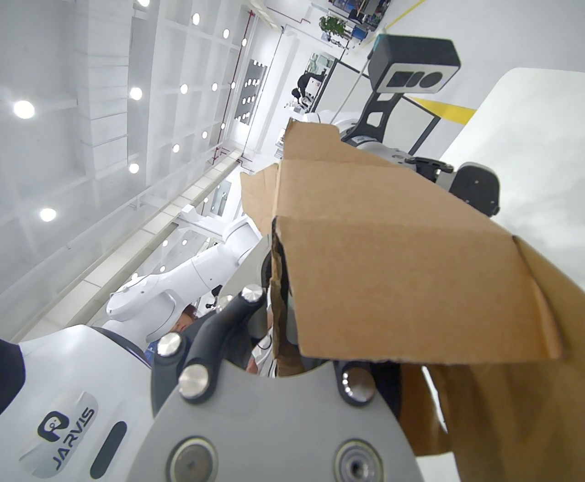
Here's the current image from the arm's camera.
1. The surface at (164, 234) is how far from the camera? Give it in feet. A rough figure will do. Leave out the unit.
16
2. How do the surface at (74, 329) and the surface at (184, 107) compare, which is closer to the camera?
surface at (74, 329)
3. quick q: the surface at (102, 201) farther from cam than the surface at (82, 104)? True or false?
True
4. Where along the depth axis is the surface at (86, 66), counting from the camera? Give it in feet. A rough figure will do. Leave out the unit.
9
5. How far do you reckon the surface at (82, 104) is from the surface at (102, 201)? Give it in feet. A rough figure will do. Leave out the unit.
6
6. Tell me if the surface at (264, 268) is nearer to the camera than 0.23 ft. True or false?
False
7. Could you work out the distance between the surface at (164, 234) and the surface at (74, 329)? Give it in feet. A rough figure will do. Leave out the unit.
17
